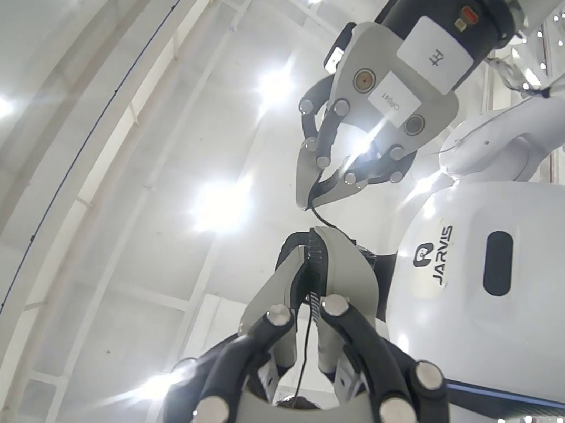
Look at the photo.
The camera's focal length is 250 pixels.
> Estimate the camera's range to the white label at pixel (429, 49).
12.5 cm
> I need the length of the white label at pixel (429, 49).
3.6 cm
